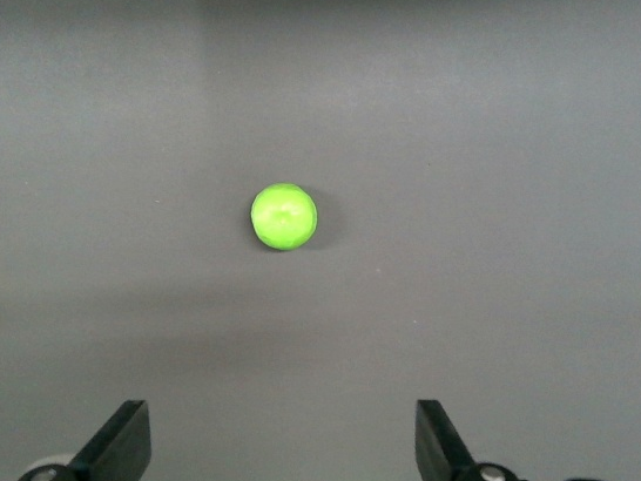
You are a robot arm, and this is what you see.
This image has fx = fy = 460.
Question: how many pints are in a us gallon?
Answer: there are 8 pints in a us gallon.

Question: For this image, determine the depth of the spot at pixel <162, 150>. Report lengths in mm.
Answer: About 554 mm.

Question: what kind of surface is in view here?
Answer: it's a plain, smooth grey surface with a few tiny specks on it.

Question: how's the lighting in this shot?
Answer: soft and a bit dim

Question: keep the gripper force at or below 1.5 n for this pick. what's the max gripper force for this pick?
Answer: 1.5 n

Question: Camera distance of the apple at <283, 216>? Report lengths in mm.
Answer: About 511 mm.

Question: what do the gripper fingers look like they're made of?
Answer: black plastic or dark metal

